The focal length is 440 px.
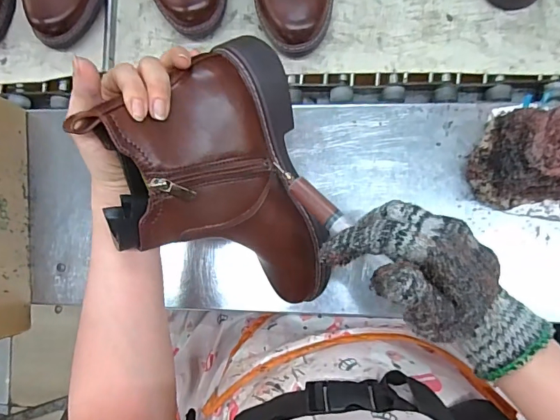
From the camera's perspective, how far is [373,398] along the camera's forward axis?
1.070 ft

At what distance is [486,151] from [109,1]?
47.2 centimetres

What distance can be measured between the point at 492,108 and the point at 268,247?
0.29 meters

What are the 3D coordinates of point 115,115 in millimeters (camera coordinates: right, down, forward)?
(-112, -62, 297)

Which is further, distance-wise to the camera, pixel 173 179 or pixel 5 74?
pixel 5 74

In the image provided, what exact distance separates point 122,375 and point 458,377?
0.916 ft

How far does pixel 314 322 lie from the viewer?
18.55 inches

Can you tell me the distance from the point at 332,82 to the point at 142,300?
345 mm

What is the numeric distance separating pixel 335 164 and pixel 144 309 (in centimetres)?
26.0

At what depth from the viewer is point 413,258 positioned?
29.7cm

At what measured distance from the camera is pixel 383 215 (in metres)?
0.34

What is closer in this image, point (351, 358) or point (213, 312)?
point (351, 358)

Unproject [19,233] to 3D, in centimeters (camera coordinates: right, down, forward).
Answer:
(-29.4, 2.8, 47.5)

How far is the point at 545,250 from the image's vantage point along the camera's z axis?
468mm

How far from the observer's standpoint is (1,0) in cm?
54.2

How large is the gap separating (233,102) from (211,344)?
28.1 cm

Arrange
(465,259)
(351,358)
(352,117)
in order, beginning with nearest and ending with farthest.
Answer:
(465,259), (351,358), (352,117)

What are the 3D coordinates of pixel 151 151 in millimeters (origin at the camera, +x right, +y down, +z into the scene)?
(-91, -40, 309)

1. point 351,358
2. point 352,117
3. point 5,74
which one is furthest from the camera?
point 5,74

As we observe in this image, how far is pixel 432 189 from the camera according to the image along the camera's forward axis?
0.48 m

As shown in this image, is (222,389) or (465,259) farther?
(222,389)

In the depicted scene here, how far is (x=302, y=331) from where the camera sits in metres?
0.47

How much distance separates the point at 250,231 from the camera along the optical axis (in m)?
0.37
